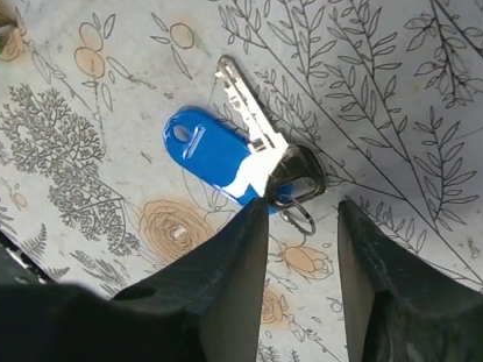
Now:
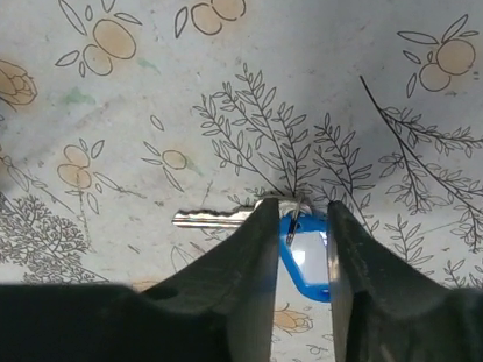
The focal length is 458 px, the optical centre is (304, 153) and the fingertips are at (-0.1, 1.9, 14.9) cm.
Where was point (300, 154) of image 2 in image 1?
[313, 20]
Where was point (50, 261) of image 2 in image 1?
[71, 172]
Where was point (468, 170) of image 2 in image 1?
out of view
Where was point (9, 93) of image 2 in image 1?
out of view
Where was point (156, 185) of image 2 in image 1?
[165, 71]
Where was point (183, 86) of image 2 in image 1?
out of view
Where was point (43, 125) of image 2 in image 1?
out of view
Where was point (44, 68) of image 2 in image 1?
out of view
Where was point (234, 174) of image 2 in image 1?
[243, 52]
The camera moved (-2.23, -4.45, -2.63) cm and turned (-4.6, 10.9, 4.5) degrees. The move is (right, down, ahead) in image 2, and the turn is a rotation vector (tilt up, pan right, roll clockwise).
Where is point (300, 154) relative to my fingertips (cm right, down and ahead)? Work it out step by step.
Match in image 1: (313, 20)
Lens distortion: small
Corrected for the turn = (313, 20) rotated by (4.6, -10.9, -4.5) degrees = (212, -20)
Parallax in y = -20 - 154 = -174 px
Pixels from centre = -20 - 153 = -173 px
Depth = (focal length × move down - pixels from centre × move ahead) / parallax = (458 × (-4.45) - (-173) × (-2.63)) / (-174) = (-2038.1 - 454.99) / (-174) = -2493.09 / (-174) = 14.3 cm
Right of the camera = (x - centre x) × depth / focal length = (300 - 304) × 14.3 / 458 = -0.1 cm
Down from the camera = (y - centre y) × depth / focal length = (154 - 153) × 14.3 / 458 = 0.0 cm
Offset = (right, down, depth) - fingertips = (-0.1, 0.0, 14.3) - (-0.1, 1.9, 14.9) = (0.0, -1.9, -0.6) cm
Between the fingers? maybe
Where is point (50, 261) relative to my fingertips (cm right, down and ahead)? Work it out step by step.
Match in image 1: (71, 172)
Lens distortion: small
Corrected for the turn = (71, 172) rotated by (4.6, -10.9, -4.5) degrees = (-50, 159)
Parallax in y = 159 - 261 = -102 px
Pixels from centre = 159 - 153 = 6 px
Depth = (focal length × move down - pixels from centre × move ahead) / parallax = (458 × (-4.45) - 6 × (-2.63)) / (-102) = (-2038.1 - (-15.78)) / (-102) = -2022.32 / (-102) = 19.8 cm
Right of the camera = (x - centre x) × depth / focal length = (50 - 304) × 19.8 / 458 = -11.0 cm
Down from the camera = (y - centre y) × depth / focal length = (261 - 153) × 19.8 / 458 = 4.7 cm
Offset = (right, down, depth) - fingertips = (-11.0, 4.7, 19.8) - (-0.1, 1.9, 14.9) = (-10.9, 2.8, 4.9) cm
Between the fingers? no
